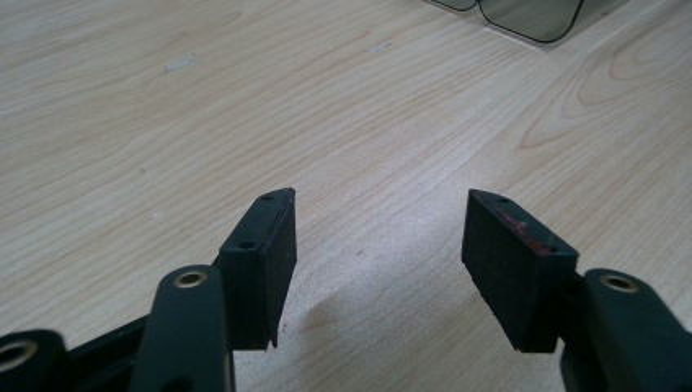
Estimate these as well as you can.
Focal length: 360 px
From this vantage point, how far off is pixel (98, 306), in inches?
Close to 4.9 in.
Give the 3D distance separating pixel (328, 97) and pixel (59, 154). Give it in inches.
About 5.5 in apart.
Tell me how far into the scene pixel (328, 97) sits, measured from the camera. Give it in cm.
It's roughly 18.9 cm from the lens.
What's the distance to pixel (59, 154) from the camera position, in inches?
Looks like 6.9 in.
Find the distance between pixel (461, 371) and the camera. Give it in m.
About 0.105 m from the camera.
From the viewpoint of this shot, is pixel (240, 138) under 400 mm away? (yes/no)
Yes.
